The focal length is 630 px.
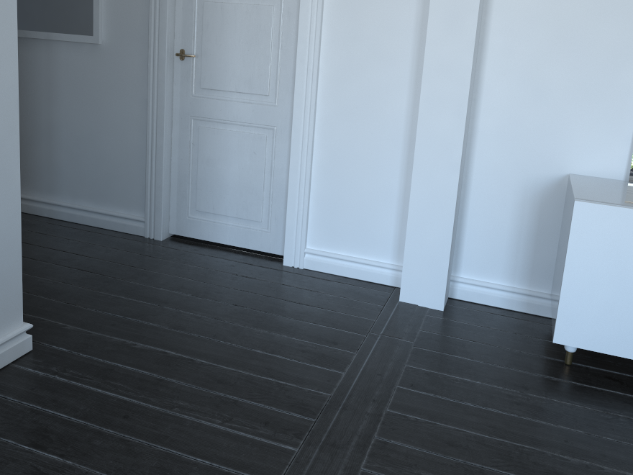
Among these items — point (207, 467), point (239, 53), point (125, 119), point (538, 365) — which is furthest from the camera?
point (125, 119)

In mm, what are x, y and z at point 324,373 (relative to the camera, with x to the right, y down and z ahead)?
(32, 530, 2589)

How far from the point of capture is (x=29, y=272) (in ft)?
10.8

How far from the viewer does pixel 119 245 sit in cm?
376

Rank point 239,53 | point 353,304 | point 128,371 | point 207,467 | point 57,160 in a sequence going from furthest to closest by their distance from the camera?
point 57,160 → point 239,53 → point 353,304 → point 128,371 → point 207,467

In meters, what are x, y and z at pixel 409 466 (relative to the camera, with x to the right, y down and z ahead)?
(0.29, 0.71, 2.11)

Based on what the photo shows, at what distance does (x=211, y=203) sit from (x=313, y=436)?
1894 millimetres

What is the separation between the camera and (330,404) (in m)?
2.39

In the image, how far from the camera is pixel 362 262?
11.4 feet

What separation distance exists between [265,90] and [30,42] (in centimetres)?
160

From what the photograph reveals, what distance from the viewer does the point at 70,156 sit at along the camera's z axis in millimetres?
3968

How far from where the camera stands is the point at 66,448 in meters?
2.06

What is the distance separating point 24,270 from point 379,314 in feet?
5.99

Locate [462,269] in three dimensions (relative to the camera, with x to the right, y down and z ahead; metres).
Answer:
(0.76, 0.16, 3.34)

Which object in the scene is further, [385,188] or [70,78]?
[70,78]

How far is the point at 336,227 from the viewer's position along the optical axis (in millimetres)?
3504

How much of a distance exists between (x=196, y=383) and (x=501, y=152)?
178cm

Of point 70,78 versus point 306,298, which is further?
point 70,78

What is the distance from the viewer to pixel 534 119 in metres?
3.00

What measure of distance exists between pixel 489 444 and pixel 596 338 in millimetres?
742

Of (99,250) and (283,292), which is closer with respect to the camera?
(283,292)

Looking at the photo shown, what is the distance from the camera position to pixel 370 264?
3471 millimetres

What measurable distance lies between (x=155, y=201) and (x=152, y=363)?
1478 millimetres
